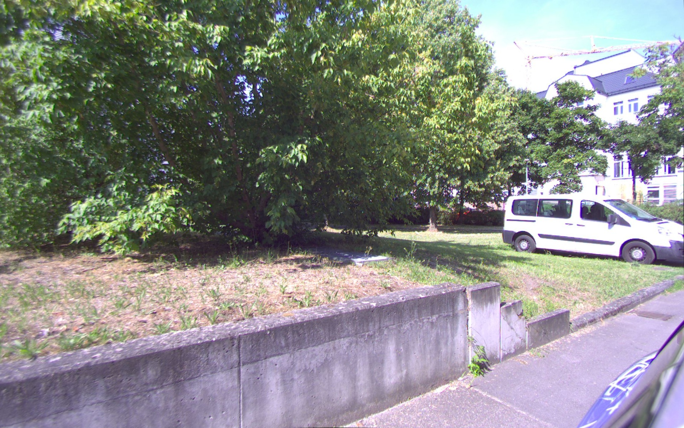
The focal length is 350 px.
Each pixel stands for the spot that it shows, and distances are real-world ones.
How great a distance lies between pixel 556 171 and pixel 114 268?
26.2 m

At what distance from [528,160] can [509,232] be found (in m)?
14.1

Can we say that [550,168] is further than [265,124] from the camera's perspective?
Yes

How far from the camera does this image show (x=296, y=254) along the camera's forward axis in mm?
5647

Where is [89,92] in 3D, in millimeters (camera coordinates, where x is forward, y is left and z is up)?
(3926, 2749, 1256)

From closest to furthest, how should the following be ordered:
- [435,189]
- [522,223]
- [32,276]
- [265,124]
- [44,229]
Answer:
[32,276]
[265,124]
[44,229]
[522,223]
[435,189]

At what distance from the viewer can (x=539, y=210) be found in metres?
11.3

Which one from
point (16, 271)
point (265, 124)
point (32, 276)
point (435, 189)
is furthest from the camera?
point (435, 189)

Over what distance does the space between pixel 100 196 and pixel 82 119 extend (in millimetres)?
1176

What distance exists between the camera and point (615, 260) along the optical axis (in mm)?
8894

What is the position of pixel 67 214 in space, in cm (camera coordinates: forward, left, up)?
(539, 411, -7)

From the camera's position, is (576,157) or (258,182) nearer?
(258,182)

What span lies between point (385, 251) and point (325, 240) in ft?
4.55

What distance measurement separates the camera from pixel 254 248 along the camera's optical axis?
249 inches

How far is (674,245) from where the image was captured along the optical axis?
8641 millimetres

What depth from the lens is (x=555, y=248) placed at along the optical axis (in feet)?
35.8

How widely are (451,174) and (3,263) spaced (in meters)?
17.2

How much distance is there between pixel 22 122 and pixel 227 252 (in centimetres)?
337

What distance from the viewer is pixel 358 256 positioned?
5.24 meters

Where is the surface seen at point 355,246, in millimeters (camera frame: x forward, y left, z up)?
(6735, -350, -665)

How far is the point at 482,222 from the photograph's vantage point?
2777 cm

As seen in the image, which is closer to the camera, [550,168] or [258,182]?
[258,182]

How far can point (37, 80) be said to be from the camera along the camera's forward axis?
345 centimetres
